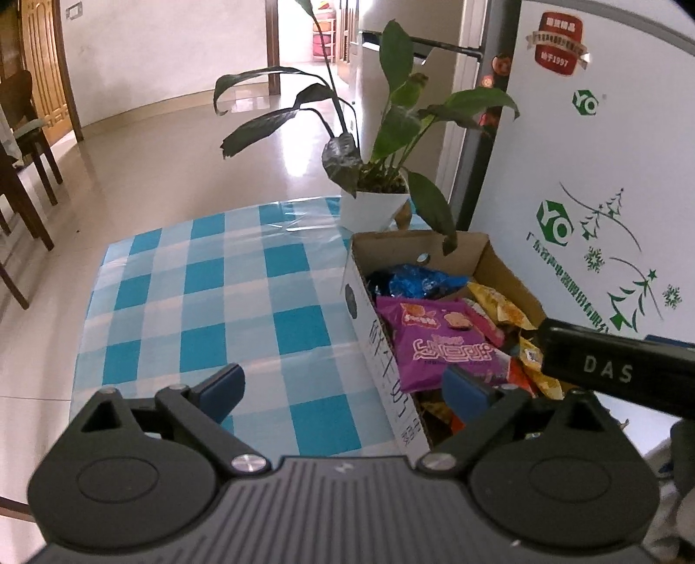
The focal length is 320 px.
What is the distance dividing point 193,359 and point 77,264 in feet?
3.035

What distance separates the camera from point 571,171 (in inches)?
12.21

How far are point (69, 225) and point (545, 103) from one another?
5.212ft

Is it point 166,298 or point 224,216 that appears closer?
point 166,298

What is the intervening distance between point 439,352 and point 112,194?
1523 mm

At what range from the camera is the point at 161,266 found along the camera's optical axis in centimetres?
40.8

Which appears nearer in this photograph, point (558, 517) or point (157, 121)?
point (558, 517)

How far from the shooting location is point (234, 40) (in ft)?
5.752

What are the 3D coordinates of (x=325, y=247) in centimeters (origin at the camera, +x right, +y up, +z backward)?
(-2.6, 5.9, -43.9)

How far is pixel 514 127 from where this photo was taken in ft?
1.285

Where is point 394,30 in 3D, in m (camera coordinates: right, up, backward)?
(0.069, 0.353, -0.329)

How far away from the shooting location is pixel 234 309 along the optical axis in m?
0.360

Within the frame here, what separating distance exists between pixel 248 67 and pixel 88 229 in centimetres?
178.1

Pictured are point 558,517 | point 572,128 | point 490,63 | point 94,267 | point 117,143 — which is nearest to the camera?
point 558,517

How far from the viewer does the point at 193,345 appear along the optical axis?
0.327 m

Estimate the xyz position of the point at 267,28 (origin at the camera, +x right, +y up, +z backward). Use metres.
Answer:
(-0.561, 1.929, -1.739)

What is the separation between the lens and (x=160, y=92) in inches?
73.37

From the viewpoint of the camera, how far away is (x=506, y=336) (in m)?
0.310

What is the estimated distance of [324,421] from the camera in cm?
27.9

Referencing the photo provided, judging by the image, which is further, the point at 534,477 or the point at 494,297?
the point at 494,297

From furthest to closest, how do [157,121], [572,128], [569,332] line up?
[157,121], [572,128], [569,332]

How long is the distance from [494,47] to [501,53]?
1.5 centimetres

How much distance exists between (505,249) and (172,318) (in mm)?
499
